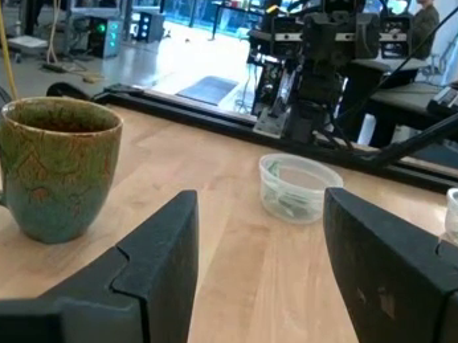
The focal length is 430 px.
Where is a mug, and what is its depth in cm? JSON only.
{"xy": [54, 135], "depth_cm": 34.2}
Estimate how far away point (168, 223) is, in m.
0.085
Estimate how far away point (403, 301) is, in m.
0.069
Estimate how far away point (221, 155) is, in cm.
69.8
